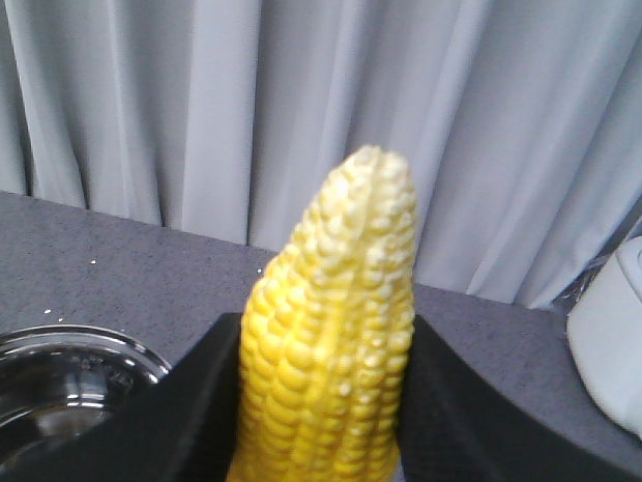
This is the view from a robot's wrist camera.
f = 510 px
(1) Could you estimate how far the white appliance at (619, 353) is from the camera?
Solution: Somewhere near 597 millimetres.
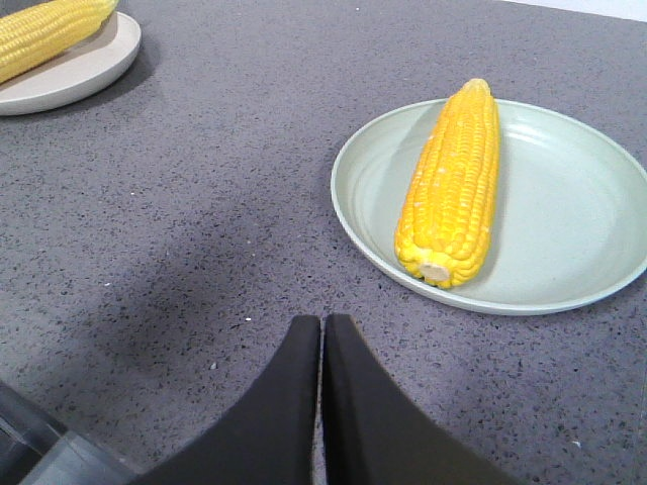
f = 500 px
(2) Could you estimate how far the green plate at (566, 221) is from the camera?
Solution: Somewhere near 323 millimetres.
